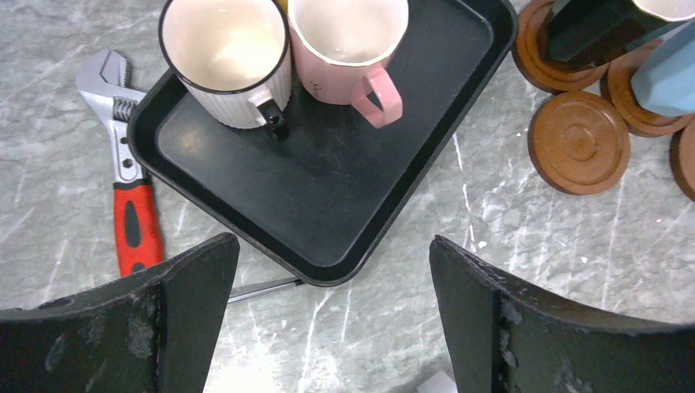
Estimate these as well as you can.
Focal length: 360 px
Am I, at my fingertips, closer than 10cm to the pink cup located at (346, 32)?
nope
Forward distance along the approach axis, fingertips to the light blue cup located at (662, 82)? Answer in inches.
8.7in
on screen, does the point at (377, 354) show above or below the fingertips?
below
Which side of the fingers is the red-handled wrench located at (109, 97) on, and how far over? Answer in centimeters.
left by 20.6cm
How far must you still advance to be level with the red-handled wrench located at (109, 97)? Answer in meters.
0.183m
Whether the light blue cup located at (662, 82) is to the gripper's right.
yep
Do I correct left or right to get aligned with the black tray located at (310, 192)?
left
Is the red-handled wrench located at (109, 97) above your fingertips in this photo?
yep
